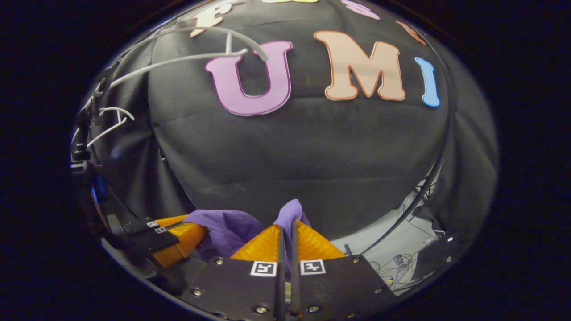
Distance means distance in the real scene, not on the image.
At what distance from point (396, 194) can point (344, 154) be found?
52.2 centimetres

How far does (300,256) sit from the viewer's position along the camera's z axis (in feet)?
0.249

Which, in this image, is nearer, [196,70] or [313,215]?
[196,70]

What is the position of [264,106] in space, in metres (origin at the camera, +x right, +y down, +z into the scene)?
(-0.072, -0.210, 0.422)

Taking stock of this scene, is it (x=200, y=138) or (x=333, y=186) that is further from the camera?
(x=333, y=186)

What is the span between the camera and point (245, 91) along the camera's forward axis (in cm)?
39.9

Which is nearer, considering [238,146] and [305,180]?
[238,146]

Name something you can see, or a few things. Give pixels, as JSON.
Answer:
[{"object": "bare white hanger", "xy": [192, 55]}, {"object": "purple garment", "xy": [230, 228]}]

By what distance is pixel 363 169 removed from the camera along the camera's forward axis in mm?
539

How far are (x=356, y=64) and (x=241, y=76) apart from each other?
37.7cm

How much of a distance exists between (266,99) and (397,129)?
0.512 metres

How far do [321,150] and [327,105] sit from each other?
179 millimetres

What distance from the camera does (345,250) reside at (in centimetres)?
85.1

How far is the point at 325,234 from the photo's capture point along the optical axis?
2.851ft

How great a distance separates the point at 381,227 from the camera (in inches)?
36.66

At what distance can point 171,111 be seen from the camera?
1.270 ft

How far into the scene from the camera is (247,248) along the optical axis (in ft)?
0.274

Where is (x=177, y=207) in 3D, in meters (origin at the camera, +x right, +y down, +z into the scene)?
(-0.545, 0.248, 0.521)
